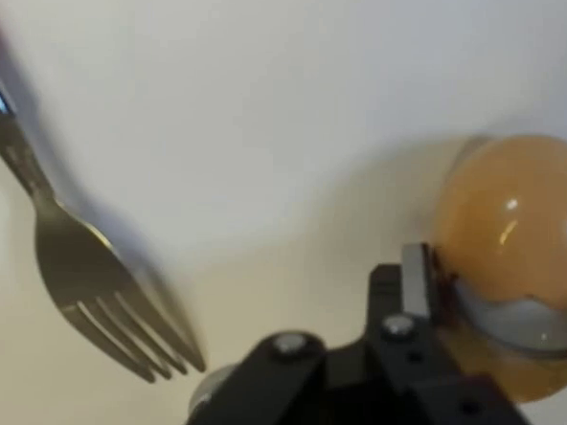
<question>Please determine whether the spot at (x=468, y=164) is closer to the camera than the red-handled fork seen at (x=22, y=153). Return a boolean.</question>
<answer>True</answer>
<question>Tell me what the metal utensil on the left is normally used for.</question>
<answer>It is used for picking up and eating food.</answer>
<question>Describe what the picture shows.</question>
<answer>A metal fork lies on a pale surface at the left, with dark gripper parts at the bottom and a shiny, rounded orange part at the right.</answer>
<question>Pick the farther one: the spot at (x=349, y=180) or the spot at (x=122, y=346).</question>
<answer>spot at (x=122, y=346)</answer>
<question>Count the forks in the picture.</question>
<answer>One fork</answer>
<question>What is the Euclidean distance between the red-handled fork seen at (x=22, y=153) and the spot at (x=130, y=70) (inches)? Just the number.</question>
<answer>1.4</answer>
